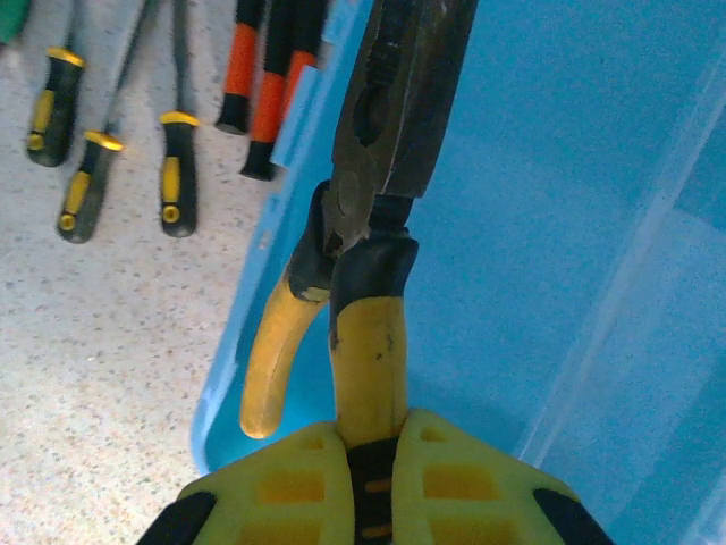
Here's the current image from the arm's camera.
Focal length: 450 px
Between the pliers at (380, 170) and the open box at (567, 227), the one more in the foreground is the pliers.
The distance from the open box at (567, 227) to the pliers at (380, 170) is 5.5 in.
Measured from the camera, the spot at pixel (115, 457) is 10.1 in away.
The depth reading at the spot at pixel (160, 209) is 8.6 in.
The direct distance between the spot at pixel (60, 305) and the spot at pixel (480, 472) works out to 10.6 in.
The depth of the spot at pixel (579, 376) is 7.5 in.
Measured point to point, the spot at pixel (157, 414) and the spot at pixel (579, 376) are 8.6 in apart.
